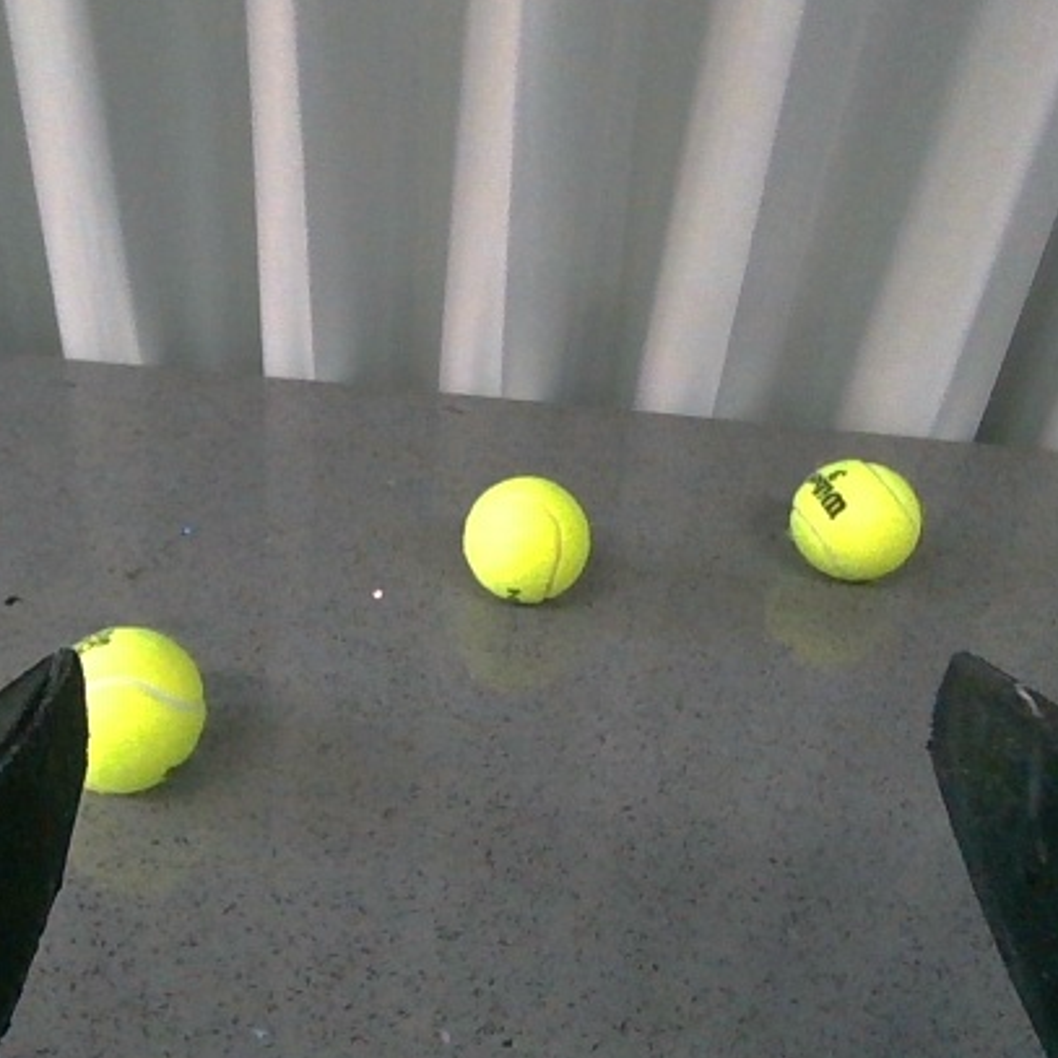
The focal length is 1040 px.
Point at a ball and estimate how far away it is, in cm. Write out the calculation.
Location: (526, 539)
Edge pixels: (464, 539), (588, 539)
Size in pixels = 588 - 464 = 124 px
Physical size ~ 6.5 cm
Distance from the camera = focal length * physical size / size in pixels = 1040 * 6.5 / 124 = 54.5 cm
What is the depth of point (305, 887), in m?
0.397
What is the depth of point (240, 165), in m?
0.698
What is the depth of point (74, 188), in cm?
71.5
